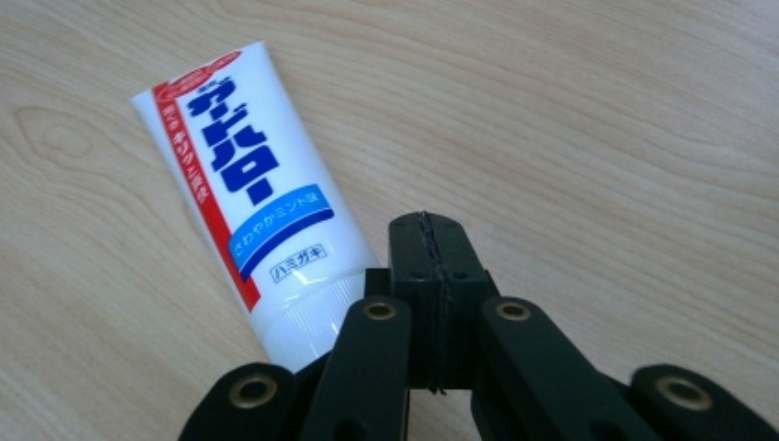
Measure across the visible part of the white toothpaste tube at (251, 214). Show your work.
True size ≈ 4.7 cm
Edge pixels: (210, 237), (329, 174)
Size in pixels = √((329 - 210)² + (237 - 174)²) = 135 px
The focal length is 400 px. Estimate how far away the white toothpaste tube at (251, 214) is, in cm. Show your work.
Depth = focal length · true size / size in pixels = 400 · 4.7 / 135 = 13.9 cm
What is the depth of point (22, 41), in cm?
19.4
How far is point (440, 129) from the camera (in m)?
0.166
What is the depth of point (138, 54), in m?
0.188
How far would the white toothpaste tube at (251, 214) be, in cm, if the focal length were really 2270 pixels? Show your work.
Depth = focal length · true size / size in pixels = 2270 · 4.7 / 135 = 79.0 cm
